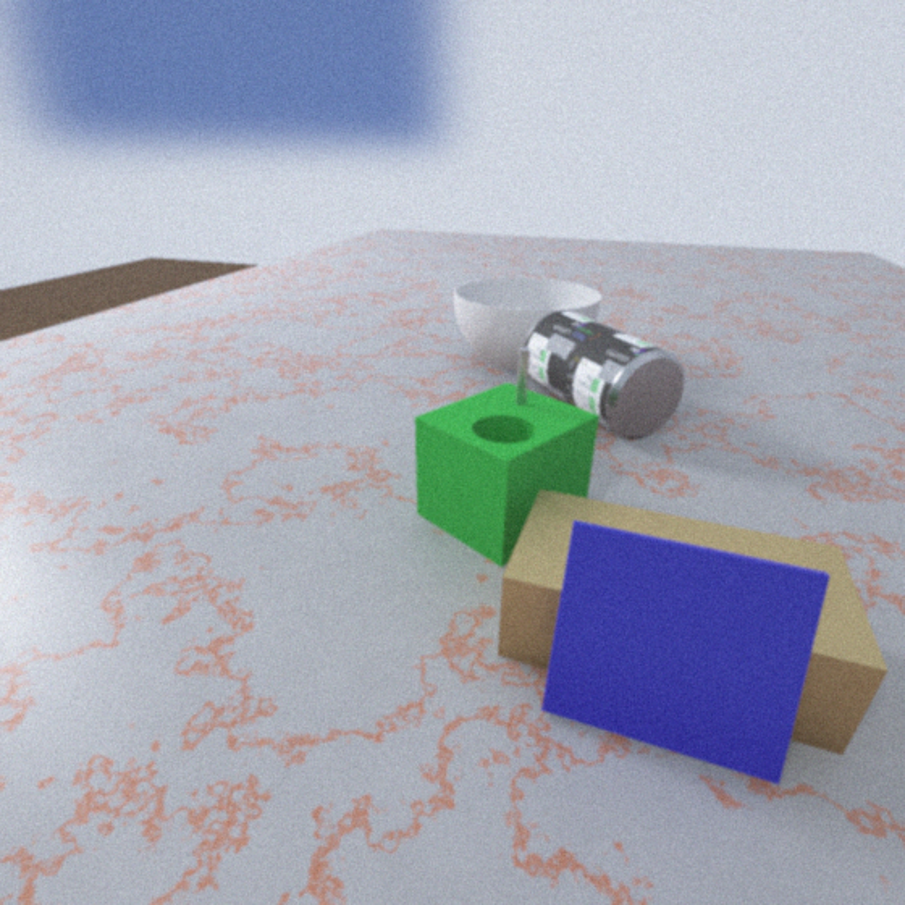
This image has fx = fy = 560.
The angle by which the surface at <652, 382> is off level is 90 degrees.
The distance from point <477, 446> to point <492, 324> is 25.3 centimetres.
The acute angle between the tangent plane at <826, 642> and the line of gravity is 90 degrees.
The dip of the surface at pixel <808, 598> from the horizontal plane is 69 degrees.
